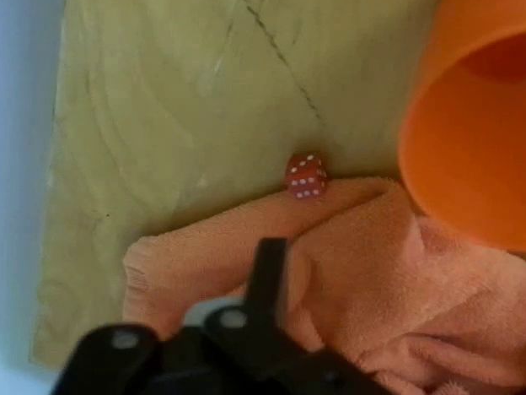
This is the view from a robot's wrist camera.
Question: Work out how far the red die is from the camera's viewpoint.
Answer: 278 millimetres

Question: Give your best guess for how wide the red die is.
Answer: 20 millimetres

